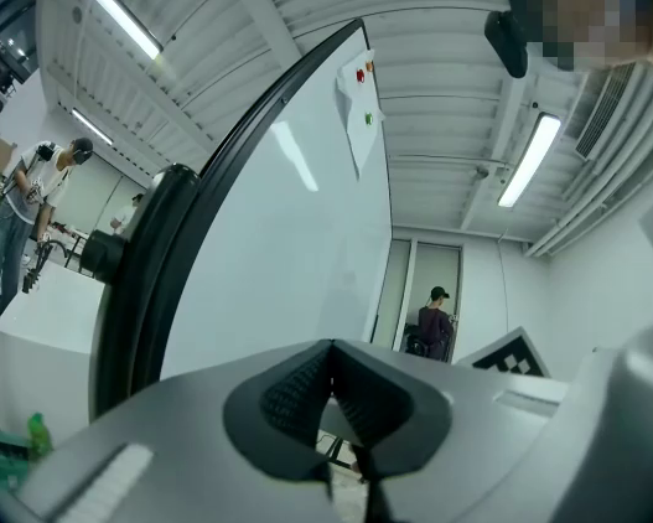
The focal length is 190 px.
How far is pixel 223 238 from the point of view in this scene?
11.2 cm

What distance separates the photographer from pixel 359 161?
0.333m

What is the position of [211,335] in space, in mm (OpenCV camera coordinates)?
(-78, 50, 112)

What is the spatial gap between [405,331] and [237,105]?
285.9 centimetres

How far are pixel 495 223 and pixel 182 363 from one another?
2.668 m

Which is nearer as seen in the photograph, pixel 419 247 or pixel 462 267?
pixel 462 267

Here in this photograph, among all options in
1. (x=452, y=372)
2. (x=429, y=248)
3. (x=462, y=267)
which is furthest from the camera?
(x=429, y=248)

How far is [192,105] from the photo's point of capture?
1295mm

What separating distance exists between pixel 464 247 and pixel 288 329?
2.524 metres

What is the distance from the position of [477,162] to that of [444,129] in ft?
1.212

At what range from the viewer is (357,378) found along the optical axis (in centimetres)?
8.1

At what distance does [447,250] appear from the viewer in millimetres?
2159

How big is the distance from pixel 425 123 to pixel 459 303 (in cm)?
186.6

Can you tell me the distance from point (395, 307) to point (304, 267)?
2.168 metres

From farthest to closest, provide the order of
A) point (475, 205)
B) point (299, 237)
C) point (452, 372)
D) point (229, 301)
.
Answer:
1. point (475, 205)
2. point (299, 237)
3. point (229, 301)
4. point (452, 372)

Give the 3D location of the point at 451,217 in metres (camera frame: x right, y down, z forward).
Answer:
(1.471, -0.508, 1.904)

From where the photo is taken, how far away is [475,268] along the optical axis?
1866 millimetres

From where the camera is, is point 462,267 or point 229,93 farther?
point 462,267

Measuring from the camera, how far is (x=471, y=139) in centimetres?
104.1

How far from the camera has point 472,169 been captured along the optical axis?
1.257 m

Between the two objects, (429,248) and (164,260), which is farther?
(429,248)

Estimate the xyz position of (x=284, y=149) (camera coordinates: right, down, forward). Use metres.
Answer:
(-0.038, -0.098, 0.146)

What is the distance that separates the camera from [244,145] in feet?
0.345
